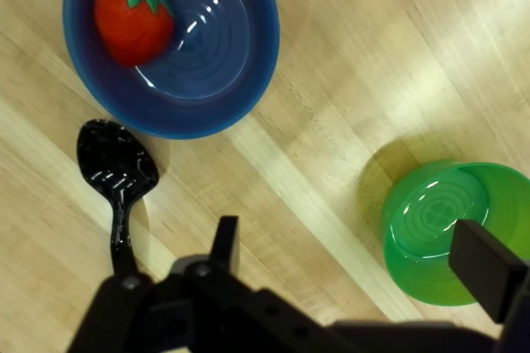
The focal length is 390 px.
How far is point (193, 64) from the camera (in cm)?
26.4
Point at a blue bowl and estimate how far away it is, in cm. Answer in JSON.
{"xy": [201, 114], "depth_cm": 25.7}
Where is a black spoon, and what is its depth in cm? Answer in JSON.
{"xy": [120, 222], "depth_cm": 30.3}
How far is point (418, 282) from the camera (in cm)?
32.2
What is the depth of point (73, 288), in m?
0.352
